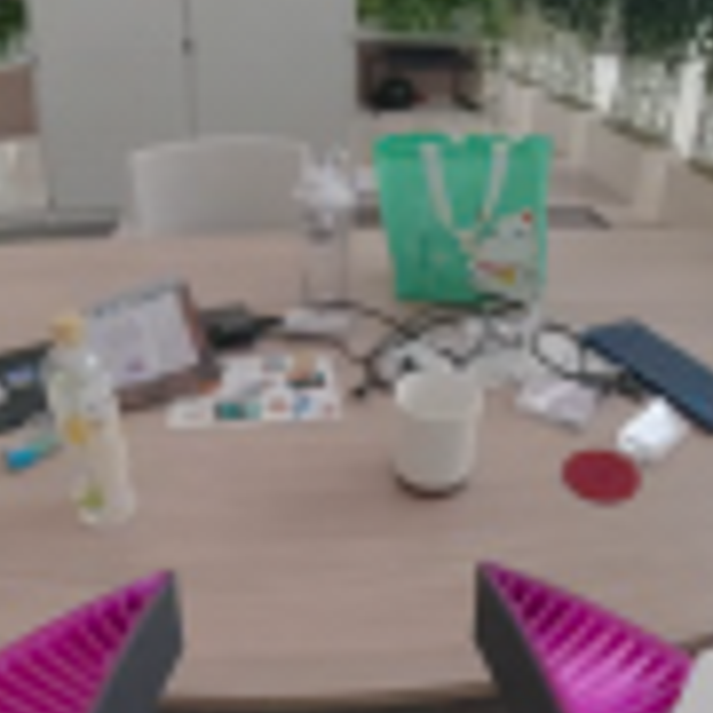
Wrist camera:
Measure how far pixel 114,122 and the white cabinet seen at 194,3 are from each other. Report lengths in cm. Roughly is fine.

70 cm

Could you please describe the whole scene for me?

A light wood-toned table is scattered with a clear bottle, a white cup, a red disc, dark cables, a printed sheet and a green bag with white handles. A white chair stands on the far side, with a pale cabinet and some greenery in the background. Two magenta gripper fingers reach in from the bottom corners.

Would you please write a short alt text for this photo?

An open gripper with magenta fingers faces a cluttered wooden table.

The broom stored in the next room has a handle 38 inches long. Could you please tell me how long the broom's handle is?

38 inches

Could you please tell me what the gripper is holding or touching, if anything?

Nothing; it's empty.

